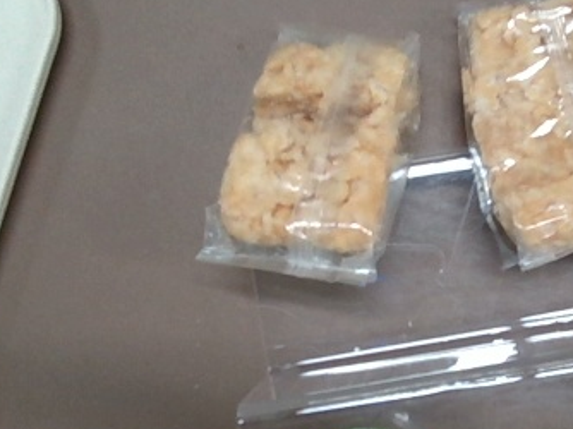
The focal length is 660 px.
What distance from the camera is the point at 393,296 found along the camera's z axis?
28.7 centimetres

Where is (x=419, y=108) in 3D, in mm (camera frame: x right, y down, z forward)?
(56, -44, 275)

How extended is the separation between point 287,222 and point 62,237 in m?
0.122

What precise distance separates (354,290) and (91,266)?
0.384ft

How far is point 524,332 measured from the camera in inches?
10.86

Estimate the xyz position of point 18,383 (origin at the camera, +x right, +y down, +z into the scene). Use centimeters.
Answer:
(-11.8, 7.6, 30.8)

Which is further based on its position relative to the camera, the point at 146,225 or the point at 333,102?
the point at 146,225

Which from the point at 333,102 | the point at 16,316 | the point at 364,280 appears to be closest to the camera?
the point at 364,280

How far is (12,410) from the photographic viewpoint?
1.006 feet

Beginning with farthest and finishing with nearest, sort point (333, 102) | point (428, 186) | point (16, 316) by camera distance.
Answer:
1. point (16, 316)
2. point (428, 186)
3. point (333, 102)

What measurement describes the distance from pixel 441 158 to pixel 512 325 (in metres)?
0.080

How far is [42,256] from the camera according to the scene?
31.3 centimetres

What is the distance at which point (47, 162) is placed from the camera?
1.043 ft

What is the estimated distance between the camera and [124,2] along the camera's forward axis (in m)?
0.321

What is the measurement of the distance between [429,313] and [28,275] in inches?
7.05

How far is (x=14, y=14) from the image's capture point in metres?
0.325

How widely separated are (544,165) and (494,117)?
0.095ft

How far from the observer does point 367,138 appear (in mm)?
256

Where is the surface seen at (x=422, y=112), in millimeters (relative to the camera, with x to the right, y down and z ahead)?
(61, -45, 296)

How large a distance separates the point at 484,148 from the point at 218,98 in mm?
121

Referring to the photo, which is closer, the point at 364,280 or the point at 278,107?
the point at 364,280

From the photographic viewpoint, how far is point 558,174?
0.242m

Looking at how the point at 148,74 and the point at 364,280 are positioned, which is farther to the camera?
the point at 148,74
